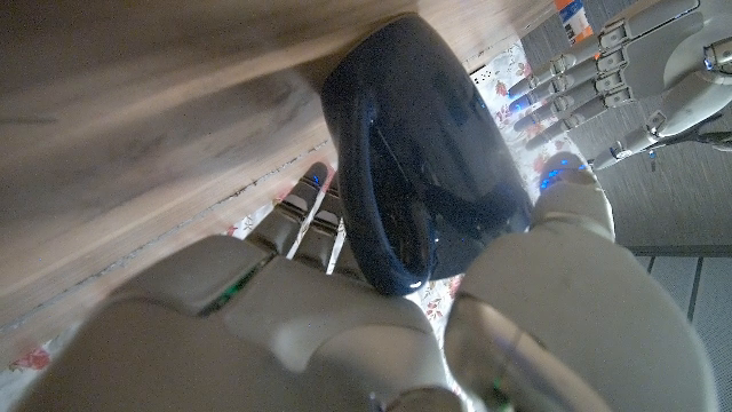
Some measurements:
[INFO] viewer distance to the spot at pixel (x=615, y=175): 145.9 cm
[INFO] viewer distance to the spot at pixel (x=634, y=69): 27.1 cm
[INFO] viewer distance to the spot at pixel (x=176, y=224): 20.0 cm
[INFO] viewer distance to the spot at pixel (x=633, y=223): 153.9 cm
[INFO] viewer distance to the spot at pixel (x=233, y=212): 31.8 cm
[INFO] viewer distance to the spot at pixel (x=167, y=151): 9.2 cm
